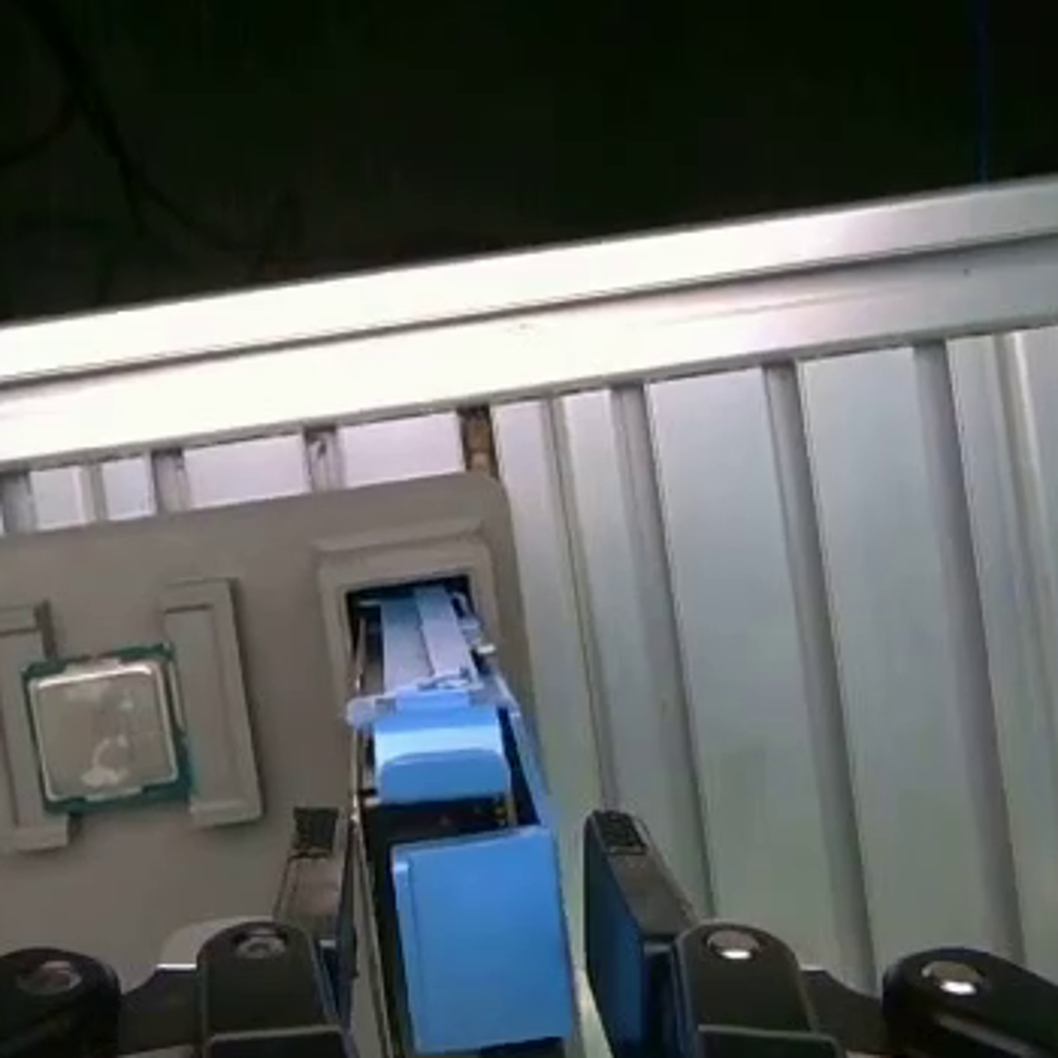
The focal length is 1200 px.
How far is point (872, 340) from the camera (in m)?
0.309
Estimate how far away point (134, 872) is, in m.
0.299
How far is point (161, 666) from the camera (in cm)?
28.9
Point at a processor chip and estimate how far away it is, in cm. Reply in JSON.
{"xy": [101, 708], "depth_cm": 28.7}
